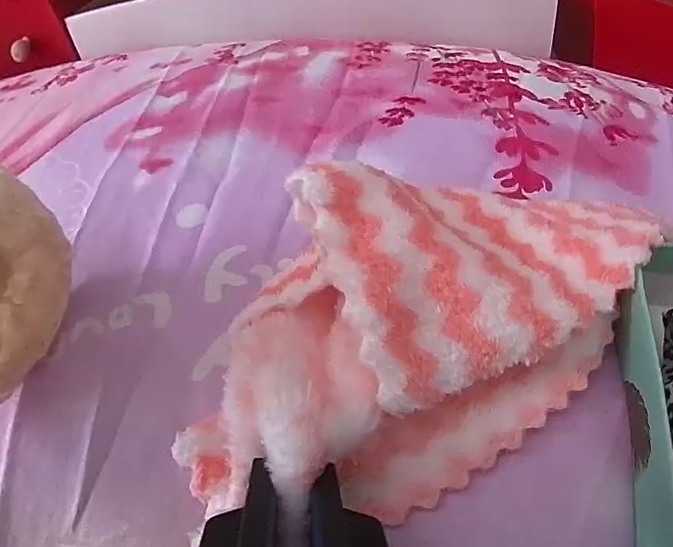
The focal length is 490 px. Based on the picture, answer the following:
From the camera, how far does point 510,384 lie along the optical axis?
13.4 centimetres

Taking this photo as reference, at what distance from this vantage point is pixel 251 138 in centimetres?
23.9

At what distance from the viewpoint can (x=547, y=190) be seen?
0.202 m

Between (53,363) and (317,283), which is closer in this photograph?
(317,283)

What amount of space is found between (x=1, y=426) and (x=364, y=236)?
14.2 cm

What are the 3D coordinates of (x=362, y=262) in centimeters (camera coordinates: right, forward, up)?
(0.7, 12.7, 0.3)

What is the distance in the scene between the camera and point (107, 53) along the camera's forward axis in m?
0.384

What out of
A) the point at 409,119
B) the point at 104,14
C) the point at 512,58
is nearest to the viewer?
the point at 409,119

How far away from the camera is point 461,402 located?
13.1 centimetres

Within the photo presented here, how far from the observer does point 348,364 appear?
12.3 centimetres

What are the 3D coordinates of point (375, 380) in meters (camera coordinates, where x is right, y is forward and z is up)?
(0.010, 0.121, -0.027)

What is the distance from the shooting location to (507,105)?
0.248m

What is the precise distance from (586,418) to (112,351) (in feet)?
0.529

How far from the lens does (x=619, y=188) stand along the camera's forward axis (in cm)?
20.3

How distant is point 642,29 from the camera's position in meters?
0.317

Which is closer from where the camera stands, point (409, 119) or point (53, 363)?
point (53, 363)

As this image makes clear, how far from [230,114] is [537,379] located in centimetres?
20.6

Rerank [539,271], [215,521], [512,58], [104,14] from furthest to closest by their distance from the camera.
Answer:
[104,14] → [512,58] → [539,271] → [215,521]

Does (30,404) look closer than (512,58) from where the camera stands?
Yes

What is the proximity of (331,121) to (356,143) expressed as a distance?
23mm

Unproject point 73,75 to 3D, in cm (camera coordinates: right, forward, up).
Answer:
(-20.8, 33.9, 17.1)

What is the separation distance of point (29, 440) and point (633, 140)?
31.3 centimetres

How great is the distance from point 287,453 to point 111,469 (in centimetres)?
6.6
